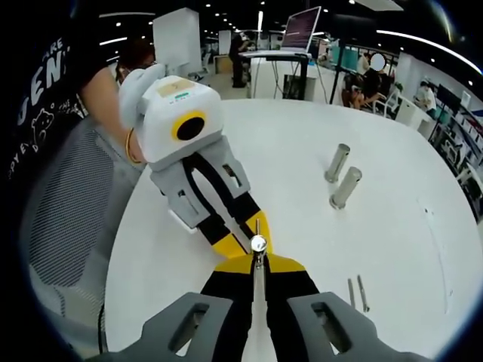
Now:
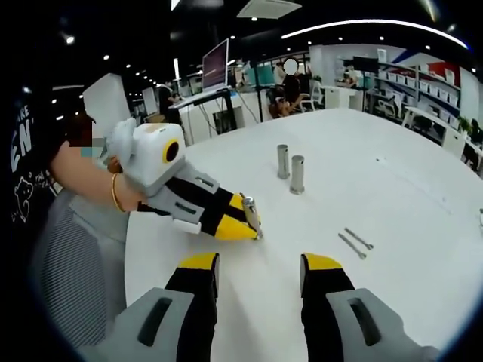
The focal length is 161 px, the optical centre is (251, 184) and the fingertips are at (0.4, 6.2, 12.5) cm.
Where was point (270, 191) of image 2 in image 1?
[310, 192]
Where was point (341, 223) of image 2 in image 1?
[359, 268]
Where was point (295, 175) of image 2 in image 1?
[343, 188]
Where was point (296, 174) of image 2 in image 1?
[345, 188]
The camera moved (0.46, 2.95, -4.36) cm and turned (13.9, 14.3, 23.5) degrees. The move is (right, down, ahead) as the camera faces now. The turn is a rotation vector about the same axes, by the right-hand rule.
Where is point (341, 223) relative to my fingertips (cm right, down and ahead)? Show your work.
Match in image 1: (359, 268)
Lens distortion: large, but it has little effect on this depth
With the camera's turn undone = (359, 268) rotated by (-13.9, -14.3, -23.5) degrees = (348, 262)
Parallax in y = 262 - 223 = 39 px
Pixels from centre = 262 - 184 = 78 px
Depth = (focal length * move down - pixels from centre * move ahead) / parallax = (161 * 2.95 - 78 * (-4.36)) / 39 = (474.95 - (-340.08)) / 39 = 815.03 / 39 = 20.9 cm
Right of the camera: about 13.5 cm
Down from the camera: about 5.9 cm
From the fingertips = (right, down, depth) - fingertips = (13.5, 5.9, 20.9) - (0.4, 6.2, 12.5) = (13.1, -0.3, 8.4) cm
Between the fingers? no
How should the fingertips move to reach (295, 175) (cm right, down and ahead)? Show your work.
Match in image 1: (343, 188)
Lens distortion: too large to triangulate
Estimated depth: about 25.0 cm
Right of the camera: about 7.0 cm
Down from the camera: about -1.4 cm
From the fingertips = (right, down, depth) - fingertips = (7.0, -1.4, 25.0) - (0.4, 6.2, 12.5) = (6.6, -7.6, 12.5) cm
Between the fingers? no
